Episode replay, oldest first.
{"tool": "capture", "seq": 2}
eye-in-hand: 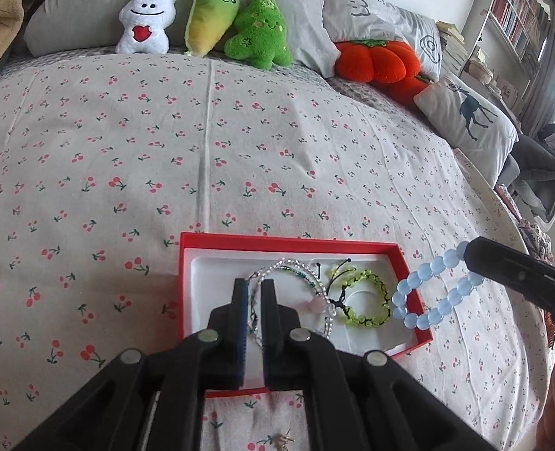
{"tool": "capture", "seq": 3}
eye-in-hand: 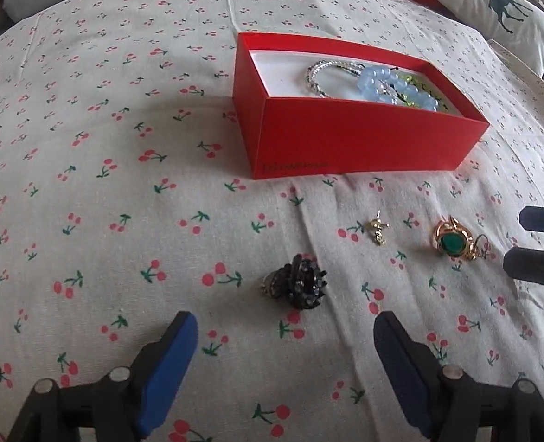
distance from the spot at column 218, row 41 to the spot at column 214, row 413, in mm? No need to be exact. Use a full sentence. The distance from the spot at column 218, row 41 to the spot at column 214, row 413 is 310 mm.
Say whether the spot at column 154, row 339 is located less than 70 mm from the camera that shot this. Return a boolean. false
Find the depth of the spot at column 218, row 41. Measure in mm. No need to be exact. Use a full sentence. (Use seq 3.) The distance between the camera and the spot at column 218, row 41 comes out to 252 mm.
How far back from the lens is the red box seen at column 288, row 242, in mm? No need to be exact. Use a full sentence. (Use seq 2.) The distance from the camera to the red box seen at column 288, row 242 is 165 mm.
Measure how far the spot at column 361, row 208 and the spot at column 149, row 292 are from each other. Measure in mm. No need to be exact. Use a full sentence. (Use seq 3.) The spot at column 149, row 292 lies at a distance from the spot at column 361, row 208 of about 127 mm.
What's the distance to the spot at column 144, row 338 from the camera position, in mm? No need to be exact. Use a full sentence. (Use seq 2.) Measured from the camera, the spot at column 144, row 338 is 135 mm away.
